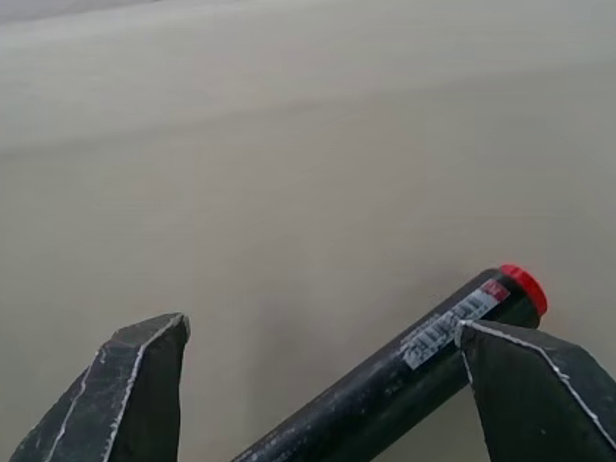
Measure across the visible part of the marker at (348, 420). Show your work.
Physical size ≈ 1.6 cm
Endpoints: (325, 390), (375, 456)
Size in the image = sqrt((375 - 325)^2 + (456 - 390)^2) = 83 px
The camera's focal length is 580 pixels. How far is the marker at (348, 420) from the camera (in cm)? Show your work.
Distance from the camera = focal length * physical size / size in the image = 580 * 1.6 / 83 = 11.2 cm
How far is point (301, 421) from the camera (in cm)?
11.7
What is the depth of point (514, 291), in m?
0.121
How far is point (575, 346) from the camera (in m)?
0.077
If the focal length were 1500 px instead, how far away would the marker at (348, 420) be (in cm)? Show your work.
Distance from the camera = focal length * physical size / size in the image = 1500 * 1.6 / 83 = 28.9 cm
